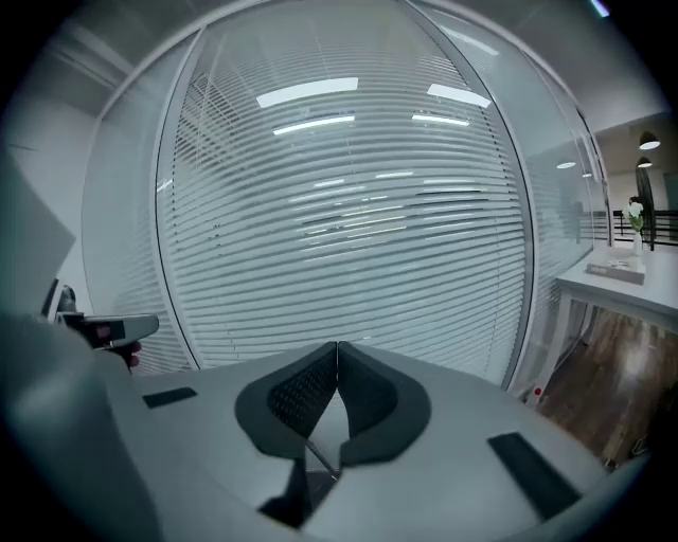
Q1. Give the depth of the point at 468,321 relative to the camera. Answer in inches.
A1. Approximately 12.5 inches

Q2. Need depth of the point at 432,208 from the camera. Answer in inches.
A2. Approximately 10.3 inches

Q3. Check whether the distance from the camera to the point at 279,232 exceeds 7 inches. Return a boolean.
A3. True

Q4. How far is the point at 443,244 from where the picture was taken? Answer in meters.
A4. Approximately 0.279 meters

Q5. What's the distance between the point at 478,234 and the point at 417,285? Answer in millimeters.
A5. Approximately 175 millimeters

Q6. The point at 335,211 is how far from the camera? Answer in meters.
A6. Approximately 0.260 meters

